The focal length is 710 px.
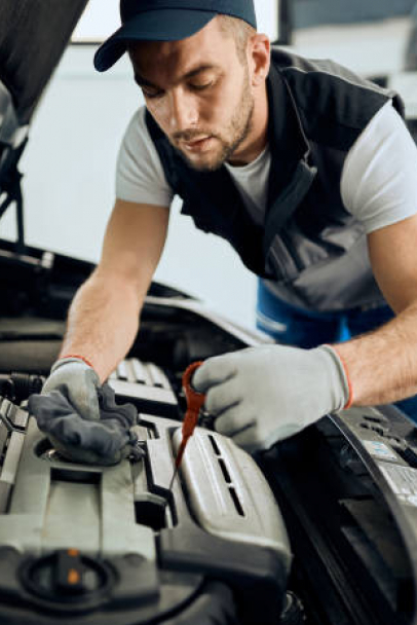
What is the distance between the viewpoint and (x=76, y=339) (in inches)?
46.8

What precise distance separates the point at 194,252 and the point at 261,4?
1.36 metres

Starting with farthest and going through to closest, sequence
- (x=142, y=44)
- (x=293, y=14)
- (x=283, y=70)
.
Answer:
1. (x=293, y=14)
2. (x=283, y=70)
3. (x=142, y=44)

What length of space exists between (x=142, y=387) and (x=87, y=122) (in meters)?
3.02

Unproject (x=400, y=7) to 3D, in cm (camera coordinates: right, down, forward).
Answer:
(90, -143, 343)

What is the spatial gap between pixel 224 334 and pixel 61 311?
0.41 meters

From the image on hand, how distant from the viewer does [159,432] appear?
98 cm

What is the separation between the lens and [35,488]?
30.0 inches

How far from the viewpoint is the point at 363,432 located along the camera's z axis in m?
0.96

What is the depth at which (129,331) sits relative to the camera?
1282 millimetres

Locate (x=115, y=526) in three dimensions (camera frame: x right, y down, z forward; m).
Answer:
(-0.09, 0.21, 0.70)

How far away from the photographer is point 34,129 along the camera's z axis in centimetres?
388

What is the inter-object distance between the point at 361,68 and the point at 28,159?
1.82m

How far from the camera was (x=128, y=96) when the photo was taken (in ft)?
12.8

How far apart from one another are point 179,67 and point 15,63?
9.4 inches

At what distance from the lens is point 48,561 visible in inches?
25.0

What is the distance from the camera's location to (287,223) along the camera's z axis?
1.37m

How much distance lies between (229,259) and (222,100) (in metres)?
2.98

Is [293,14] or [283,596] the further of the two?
[293,14]

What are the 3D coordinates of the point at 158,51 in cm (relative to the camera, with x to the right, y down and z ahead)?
(-7, -38, 107)

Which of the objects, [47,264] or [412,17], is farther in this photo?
[412,17]

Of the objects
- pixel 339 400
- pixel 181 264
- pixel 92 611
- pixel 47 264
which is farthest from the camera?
pixel 181 264

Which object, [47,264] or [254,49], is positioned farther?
[47,264]
